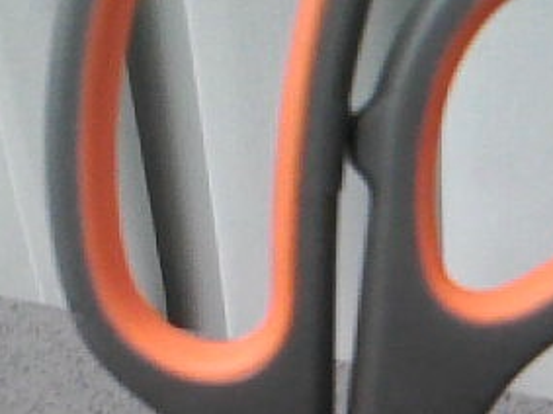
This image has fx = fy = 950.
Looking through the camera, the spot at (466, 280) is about 43.5 cm away.
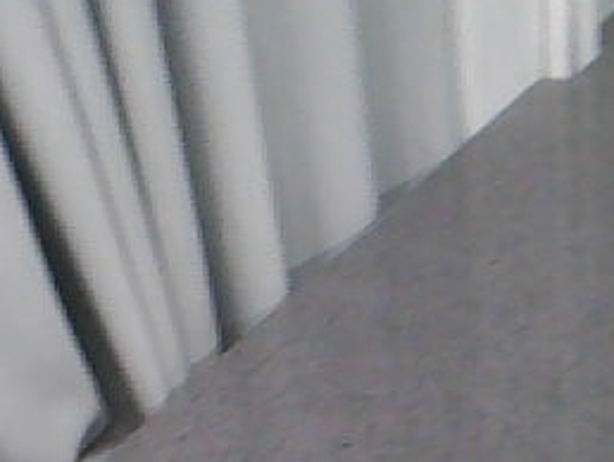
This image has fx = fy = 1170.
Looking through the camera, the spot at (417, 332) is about 69.4 cm away.
